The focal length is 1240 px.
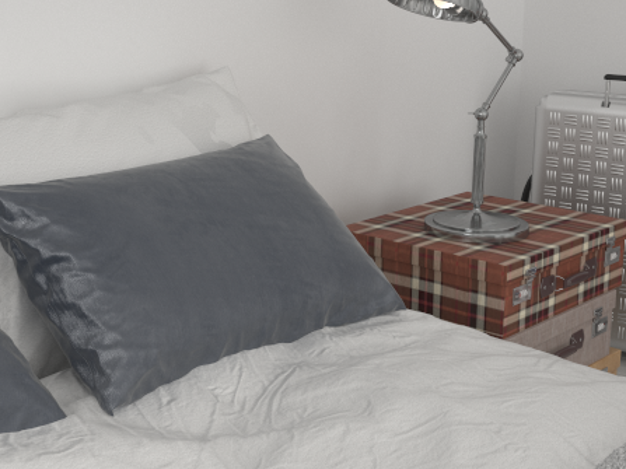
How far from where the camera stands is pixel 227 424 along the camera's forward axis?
207 centimetres

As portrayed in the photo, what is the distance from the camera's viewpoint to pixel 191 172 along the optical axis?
2417 mm

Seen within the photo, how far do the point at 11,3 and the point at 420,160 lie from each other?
1676 mm

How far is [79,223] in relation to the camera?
2158mm

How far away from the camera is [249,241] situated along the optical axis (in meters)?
2.35

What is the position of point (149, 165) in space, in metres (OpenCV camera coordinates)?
(-0.32, -0.13, 2.41)

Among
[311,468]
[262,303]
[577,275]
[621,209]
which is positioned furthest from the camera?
[621,209]

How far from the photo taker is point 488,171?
4247 mm

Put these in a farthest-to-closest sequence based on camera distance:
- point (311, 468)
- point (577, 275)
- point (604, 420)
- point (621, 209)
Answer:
point (621, 209), point (577, 275), point (604, 420), point (311, 468)

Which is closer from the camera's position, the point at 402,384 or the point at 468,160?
the point at 402,384

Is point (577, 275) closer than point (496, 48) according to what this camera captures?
Yes

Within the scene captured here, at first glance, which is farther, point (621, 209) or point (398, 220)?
point (621, 209)

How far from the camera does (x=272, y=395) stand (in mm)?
2163

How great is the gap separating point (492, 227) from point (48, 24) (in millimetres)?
1242

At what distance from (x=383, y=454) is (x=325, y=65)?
1713 mm

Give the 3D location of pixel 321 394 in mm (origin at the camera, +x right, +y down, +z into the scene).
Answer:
(13, 269, 2135)

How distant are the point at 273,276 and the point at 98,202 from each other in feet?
1.19

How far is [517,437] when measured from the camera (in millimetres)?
1960

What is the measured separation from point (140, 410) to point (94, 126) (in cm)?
66

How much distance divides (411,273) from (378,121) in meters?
0.70

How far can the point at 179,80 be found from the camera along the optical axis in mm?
3012

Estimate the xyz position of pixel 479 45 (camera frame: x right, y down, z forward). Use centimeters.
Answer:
(54, -62, 407)

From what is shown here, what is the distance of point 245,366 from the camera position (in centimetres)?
225
